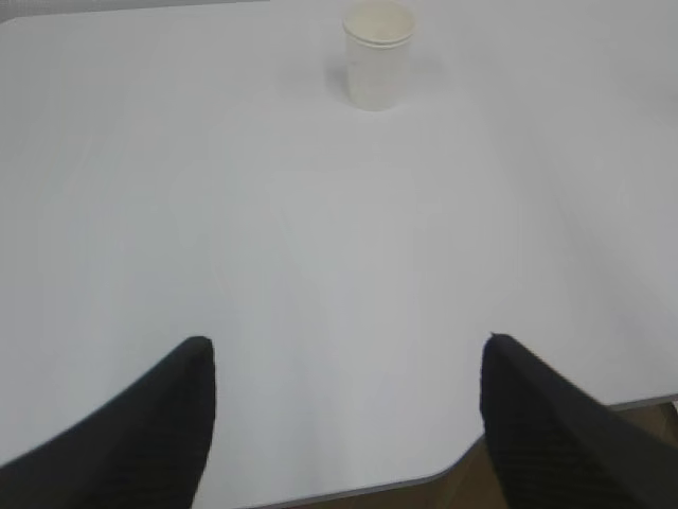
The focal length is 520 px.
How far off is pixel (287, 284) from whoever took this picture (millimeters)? Approx. 420 millimetres
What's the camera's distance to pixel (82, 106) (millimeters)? Approx. 549 millimetres
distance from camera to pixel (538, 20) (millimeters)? Approx. 659 millimetres
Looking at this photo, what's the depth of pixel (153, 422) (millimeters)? Approx. 86 millimetres
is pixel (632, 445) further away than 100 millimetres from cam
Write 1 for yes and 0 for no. 0
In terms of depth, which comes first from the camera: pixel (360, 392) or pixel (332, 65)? Pixel (360, 392)
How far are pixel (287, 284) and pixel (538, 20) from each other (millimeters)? Approx. 488 millimetres
